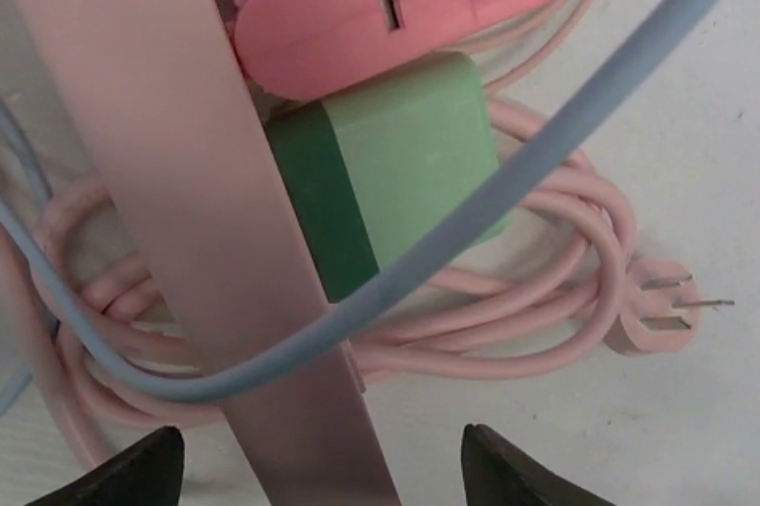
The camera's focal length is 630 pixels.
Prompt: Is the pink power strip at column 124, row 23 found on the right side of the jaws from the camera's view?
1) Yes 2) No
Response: 2

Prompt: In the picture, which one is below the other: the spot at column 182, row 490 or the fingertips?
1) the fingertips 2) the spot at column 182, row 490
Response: 2

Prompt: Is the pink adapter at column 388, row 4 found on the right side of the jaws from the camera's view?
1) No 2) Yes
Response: 2

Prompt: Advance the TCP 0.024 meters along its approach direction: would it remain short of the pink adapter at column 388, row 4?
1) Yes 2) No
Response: 2

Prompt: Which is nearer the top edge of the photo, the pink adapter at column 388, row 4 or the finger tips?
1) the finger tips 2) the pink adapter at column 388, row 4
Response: 2

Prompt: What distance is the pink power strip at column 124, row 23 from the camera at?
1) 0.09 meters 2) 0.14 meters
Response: 1

